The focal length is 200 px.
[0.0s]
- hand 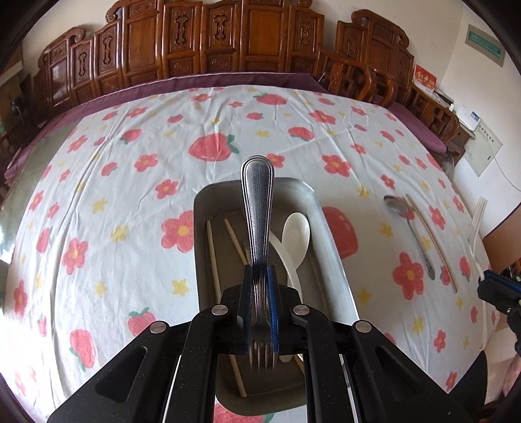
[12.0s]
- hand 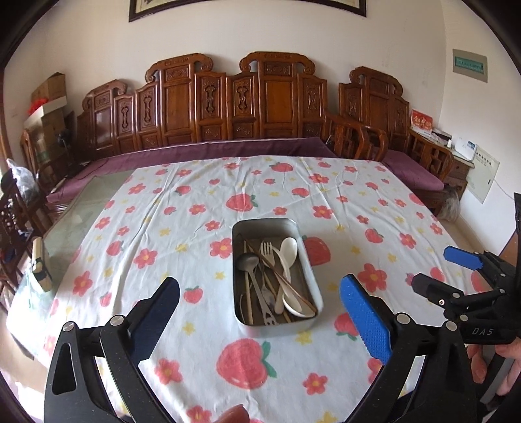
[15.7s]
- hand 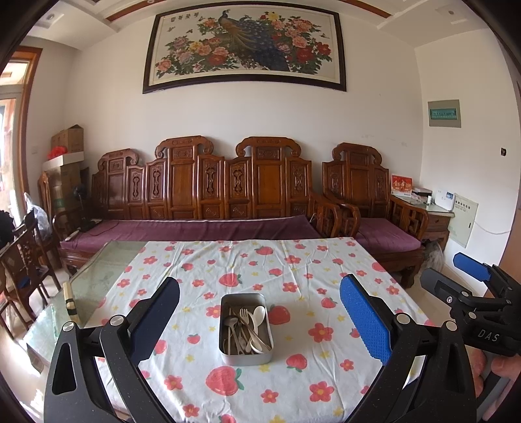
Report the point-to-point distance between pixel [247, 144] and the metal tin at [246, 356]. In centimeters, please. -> ~146.0 centimetres.
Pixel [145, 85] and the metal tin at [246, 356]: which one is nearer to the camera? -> The metal tin at [246, 356].
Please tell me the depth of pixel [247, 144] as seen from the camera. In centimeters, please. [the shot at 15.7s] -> ~150.1 centimetres.
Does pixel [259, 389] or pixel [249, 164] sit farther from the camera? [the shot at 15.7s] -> Pixel [249, 164].
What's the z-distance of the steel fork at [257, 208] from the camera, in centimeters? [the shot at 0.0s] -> ~12.5 centimetres.
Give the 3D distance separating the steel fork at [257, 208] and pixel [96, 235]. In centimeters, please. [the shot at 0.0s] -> ~23.5 centimetres.
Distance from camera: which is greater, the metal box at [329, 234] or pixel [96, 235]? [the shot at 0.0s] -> Pixel [96, 235].
